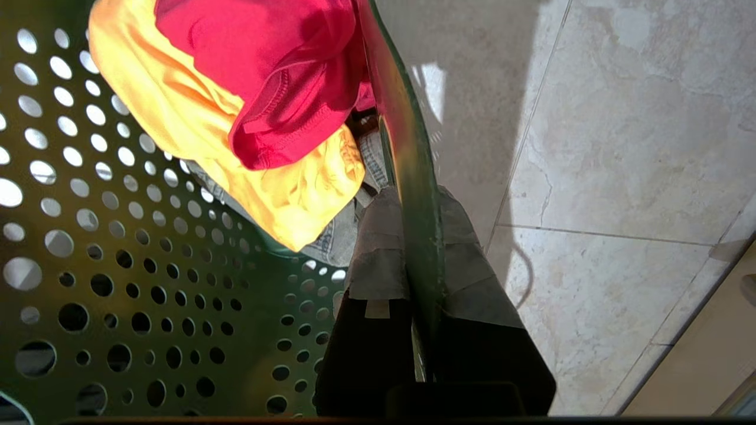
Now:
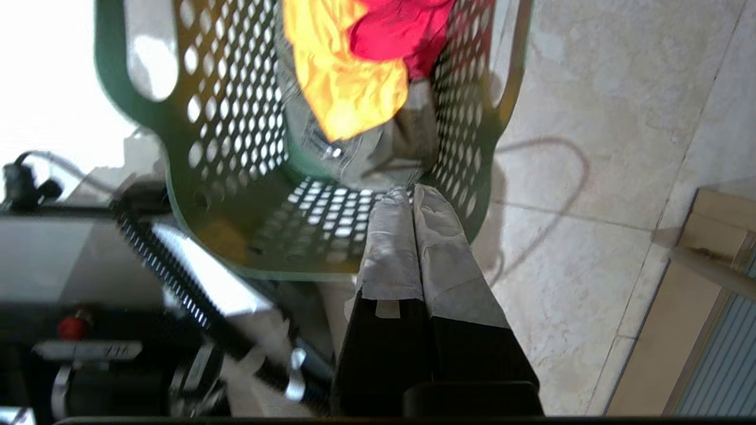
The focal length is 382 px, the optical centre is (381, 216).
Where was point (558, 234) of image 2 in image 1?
[604, 256]
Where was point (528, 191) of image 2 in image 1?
[576, 213]
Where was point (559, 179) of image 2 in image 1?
[615, 198]
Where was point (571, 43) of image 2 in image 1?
[662, 23]
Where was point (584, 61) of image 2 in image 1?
[675, 48]
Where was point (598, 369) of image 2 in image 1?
[624, 373]
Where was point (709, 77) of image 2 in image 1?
out of view
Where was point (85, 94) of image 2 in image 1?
out of view
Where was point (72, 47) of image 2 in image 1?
out of view
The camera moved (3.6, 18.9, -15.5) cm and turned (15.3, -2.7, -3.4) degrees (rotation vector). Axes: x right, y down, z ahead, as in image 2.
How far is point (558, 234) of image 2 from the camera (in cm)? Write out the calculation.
Same point in image 1: (604, 256)
Lens distortion: small
With the camera's turn undone = (604, 256) rotated by (-15.3, 2.7, 3.4) degrees = (640, 383)
Parallax in y = 383 - 234 = 149 px
Pixels from centre = 383 - 216 = 167 px
Depth = (focal length · move down - pixels from centre · move ahead) / parallax = (382 · 18.9 - 167 · (-15.5)) / 149 = (7219.8 - (-2588.5)) / 149 = 9808.3 / 149 = 65.8 cm
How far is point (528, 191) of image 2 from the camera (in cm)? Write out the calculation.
Same point in image 1: (576, 213)
Lens distortion: small
With the camera's turn undone = (576, 213) rotated by (-15.3, 2.7, 3.4) degrees = (604, 332)
Parallax in y = 332 - 191 = 141 px
Pixels from centre = 332 - 216 = 116 px
Depth = (focal length · move down - pixels from centre · move ahead) / parallax = (382 · 18.9 - 116 · (-15.5)) / 141 = (7219.8 - (-1798)) / 141 = 9017.8 / 141 = 64.0 cm
